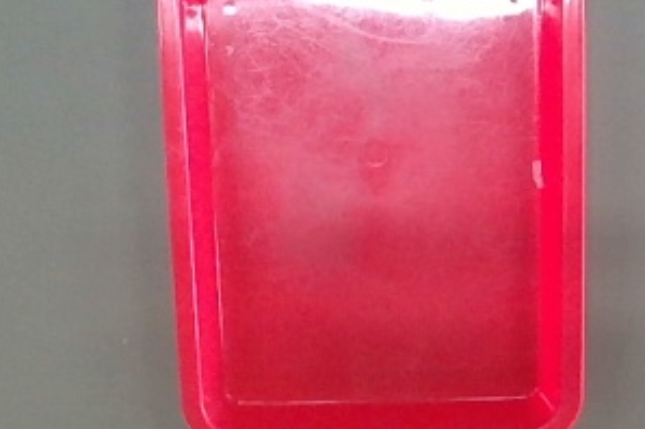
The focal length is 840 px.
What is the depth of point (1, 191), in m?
0.572
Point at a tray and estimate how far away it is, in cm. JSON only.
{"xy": [373, 94], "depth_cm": 56.0}
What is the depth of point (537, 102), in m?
0.559
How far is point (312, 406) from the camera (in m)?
0.586
